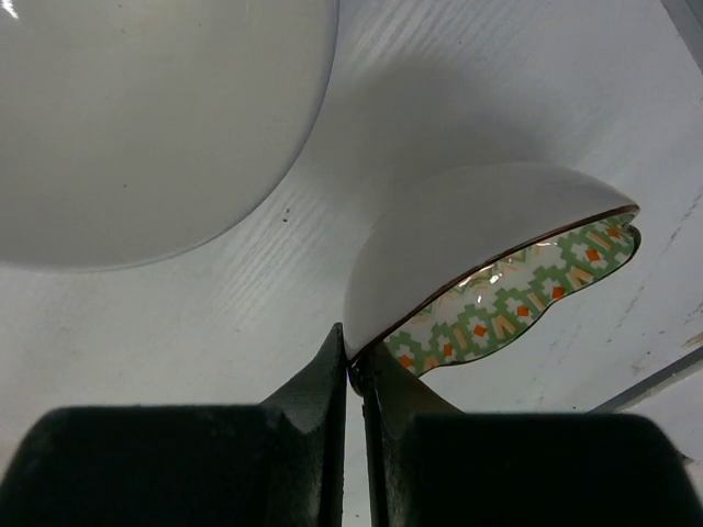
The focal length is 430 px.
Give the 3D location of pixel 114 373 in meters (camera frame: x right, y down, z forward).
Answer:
(-0.126, 0.053, 0.220)

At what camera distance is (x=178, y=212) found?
0.10m

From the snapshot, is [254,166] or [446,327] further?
[446,327]

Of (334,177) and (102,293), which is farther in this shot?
(102,293)

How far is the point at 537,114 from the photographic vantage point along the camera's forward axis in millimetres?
159

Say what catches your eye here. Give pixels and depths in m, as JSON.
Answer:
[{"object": "white bowl", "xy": [143, 120], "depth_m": 0.123}, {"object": "green-patterned bowl", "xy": [494, 254], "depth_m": 0.099}]

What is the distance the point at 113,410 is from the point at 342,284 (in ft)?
0.54

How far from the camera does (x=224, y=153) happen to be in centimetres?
9.8

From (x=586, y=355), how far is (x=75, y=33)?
11.12 inches

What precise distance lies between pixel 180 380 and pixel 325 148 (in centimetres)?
15.1

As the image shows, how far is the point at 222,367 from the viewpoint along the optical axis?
22.6 cm

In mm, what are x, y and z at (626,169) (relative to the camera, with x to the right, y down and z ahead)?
(111, -42, 178)

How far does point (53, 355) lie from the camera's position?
0.679ft

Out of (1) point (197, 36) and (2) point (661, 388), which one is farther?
(2) point (661, 388)

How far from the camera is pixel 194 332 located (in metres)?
0.21

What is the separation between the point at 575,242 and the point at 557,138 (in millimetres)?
44

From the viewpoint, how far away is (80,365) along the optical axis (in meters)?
0.21

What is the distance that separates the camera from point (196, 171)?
0.10m
